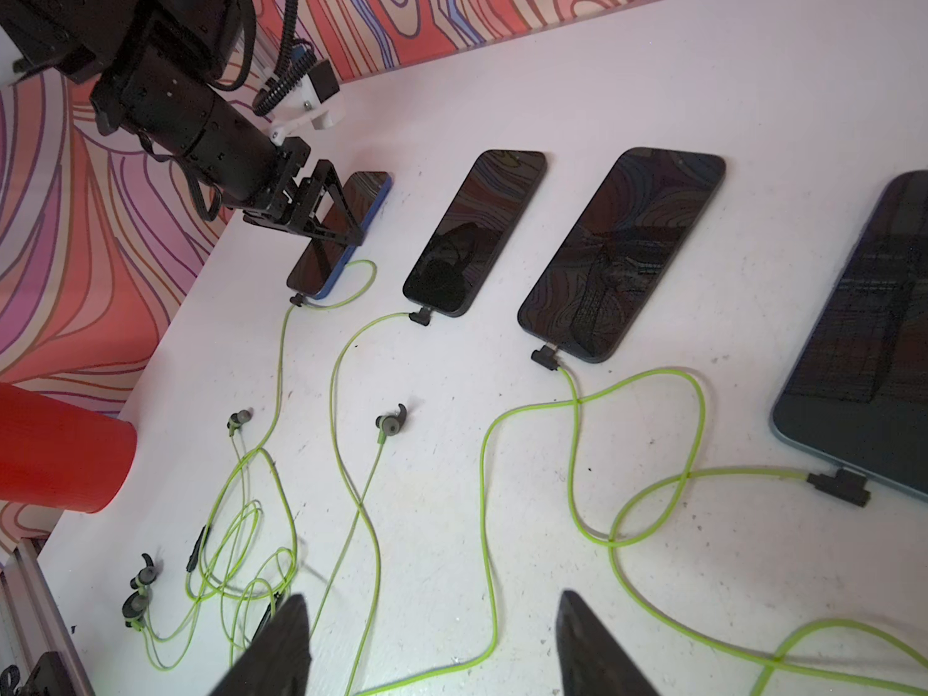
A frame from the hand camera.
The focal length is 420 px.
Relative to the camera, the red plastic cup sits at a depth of 41 centimetres.
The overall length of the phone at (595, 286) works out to 15 centimetres.
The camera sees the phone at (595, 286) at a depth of 28 centimetres.
